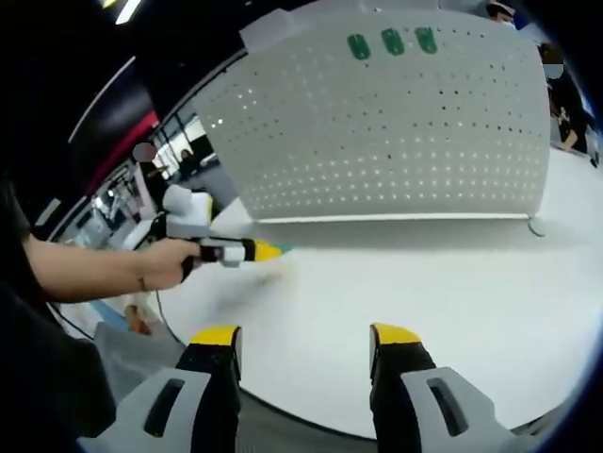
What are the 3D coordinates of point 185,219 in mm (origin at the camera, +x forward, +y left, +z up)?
(239, 165, 19)

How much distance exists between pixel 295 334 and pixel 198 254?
6.94 inches

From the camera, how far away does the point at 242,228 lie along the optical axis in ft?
1.779

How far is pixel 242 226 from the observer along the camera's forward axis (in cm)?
55.8

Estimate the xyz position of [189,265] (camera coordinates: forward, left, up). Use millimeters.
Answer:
(271, 179, -50)

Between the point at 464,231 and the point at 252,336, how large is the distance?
1.295 ft

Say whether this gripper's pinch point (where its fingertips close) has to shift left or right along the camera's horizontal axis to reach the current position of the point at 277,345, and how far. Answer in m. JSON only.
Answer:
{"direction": "left", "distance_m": 0.050}

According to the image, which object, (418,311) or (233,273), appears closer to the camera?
(418,311)

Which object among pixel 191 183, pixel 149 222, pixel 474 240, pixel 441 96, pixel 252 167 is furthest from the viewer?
pixel 191 183

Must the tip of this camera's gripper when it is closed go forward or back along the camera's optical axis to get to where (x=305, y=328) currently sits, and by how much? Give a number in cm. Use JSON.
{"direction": "forward", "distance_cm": 12.7}

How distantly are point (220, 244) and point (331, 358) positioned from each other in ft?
0.692

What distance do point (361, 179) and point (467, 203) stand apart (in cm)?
21.2

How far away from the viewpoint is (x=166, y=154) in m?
3.782

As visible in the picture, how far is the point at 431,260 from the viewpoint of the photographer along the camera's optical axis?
0.865 feet

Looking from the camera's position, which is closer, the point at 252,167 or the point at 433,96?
the point at 433,96

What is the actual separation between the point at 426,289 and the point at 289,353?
20.5 centimetres

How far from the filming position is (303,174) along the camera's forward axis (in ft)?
1.245

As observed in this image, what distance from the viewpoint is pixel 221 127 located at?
0.363 metres

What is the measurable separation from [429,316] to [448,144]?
0.255 m

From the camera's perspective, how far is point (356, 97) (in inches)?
9.62

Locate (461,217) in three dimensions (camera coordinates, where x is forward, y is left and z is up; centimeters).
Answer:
(29.6, -29.9, 3.0)

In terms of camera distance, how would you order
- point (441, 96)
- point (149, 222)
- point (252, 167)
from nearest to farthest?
point (441, 96)
point (252, 167)
point (149, 222)

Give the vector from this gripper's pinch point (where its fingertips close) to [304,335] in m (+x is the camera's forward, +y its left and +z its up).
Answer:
(0.119, 0.012, -0.083)

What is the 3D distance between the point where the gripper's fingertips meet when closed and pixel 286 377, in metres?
0.150

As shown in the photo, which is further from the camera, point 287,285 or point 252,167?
point 252,167

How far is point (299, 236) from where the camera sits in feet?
1.398

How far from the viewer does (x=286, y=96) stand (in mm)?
279
